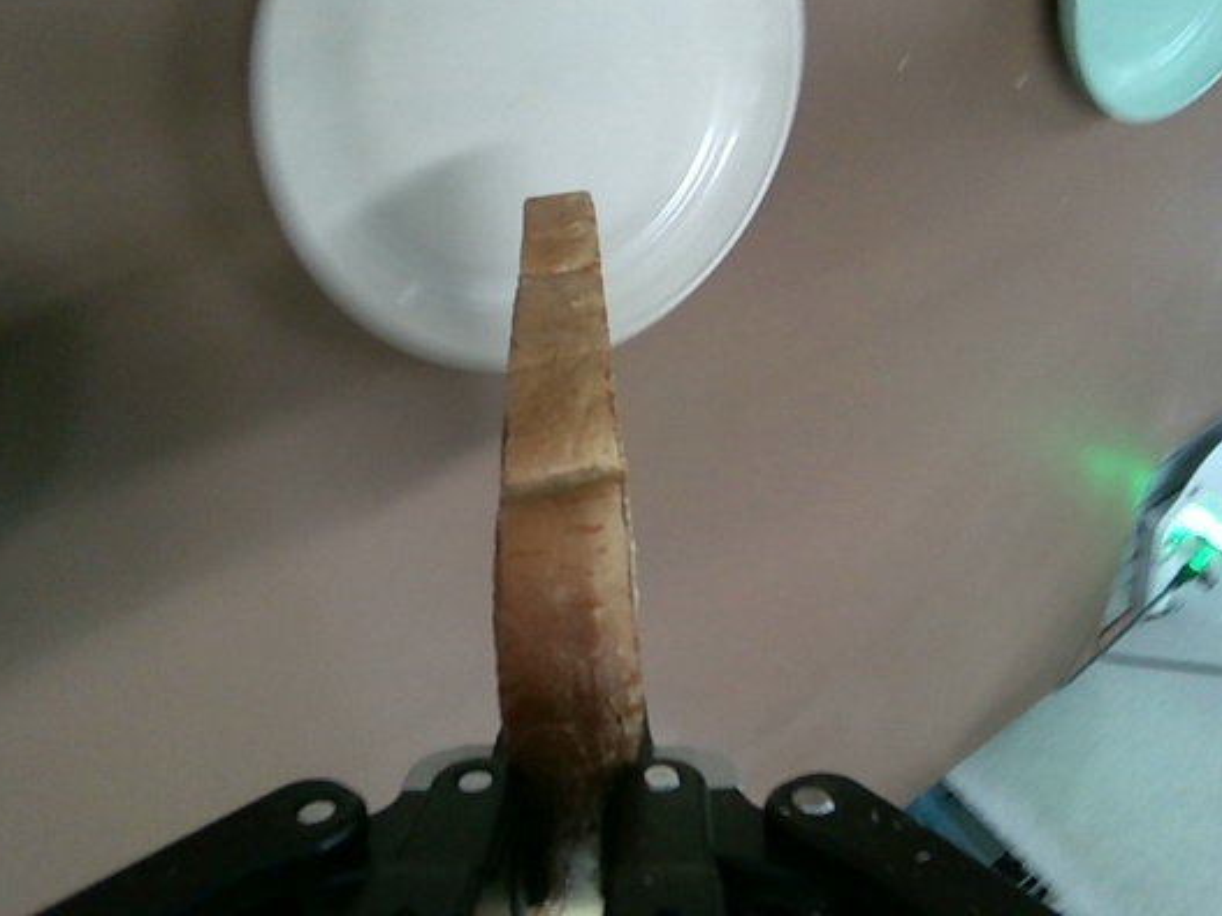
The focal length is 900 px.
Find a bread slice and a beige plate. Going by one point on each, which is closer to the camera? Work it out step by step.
Bread slice: at (571, 497), depth ~ 11.8 cm
Beige plate: at (425, 12), depth ~ 28.7 cm
Comparison: 11.8 < 28.7
Closer to the camera: bread slice
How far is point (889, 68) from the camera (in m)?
0.410
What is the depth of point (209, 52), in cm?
26.4
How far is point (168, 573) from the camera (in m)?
0.331
